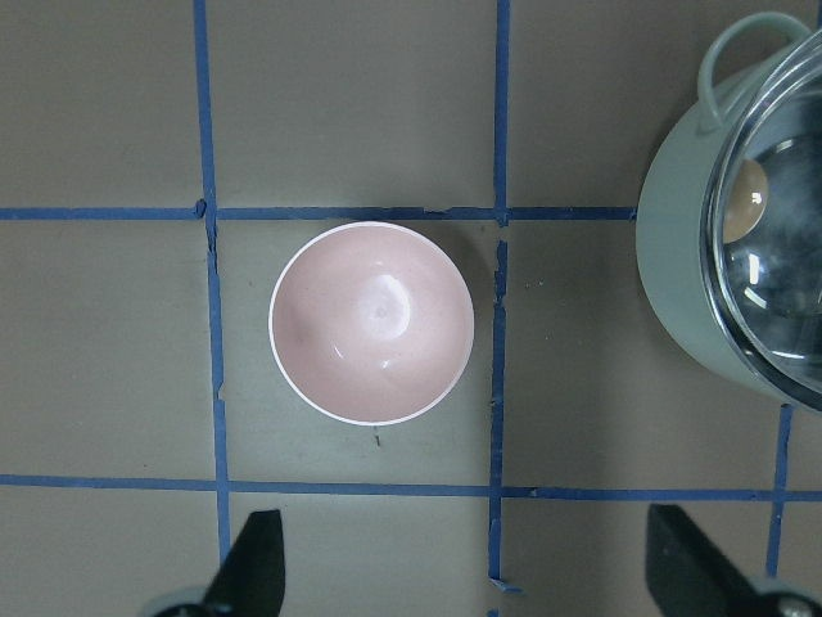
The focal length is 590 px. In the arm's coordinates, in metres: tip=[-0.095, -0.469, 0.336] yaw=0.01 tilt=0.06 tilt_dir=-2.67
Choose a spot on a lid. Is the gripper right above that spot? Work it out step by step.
Lid: at (763, 208)
Going straight down, the gripper lands at: (450, 336)
Offset right in the picture ≈ 0.211 m
Offset up in the picture ≈ 0.093 m
Picture right, in the arm's axes = (cos(yaw), sin(yaw)) = (cos(0.01), sin(0.01)) = (1.000, 0.010)
Picture up, in the arm's axes = (-sin(yaw), cos(yaw)) = (-0.010, 1.000)
Move = offset right × picture right + offset up × picture up = 0.211 × (1.000, 0.010) + 0.093 × (-0.010, 1.000) = (0.210, 0.095) m
New position = tip + move = (-0.095, -0.469) + (0.210, 0.095) = (0.115, -0.374) m
Distance to move = √(0.210² + 0.095²) = 0.230 m
Lined up (within 0.02 m)? 0.230 ≥ 0.02, so no
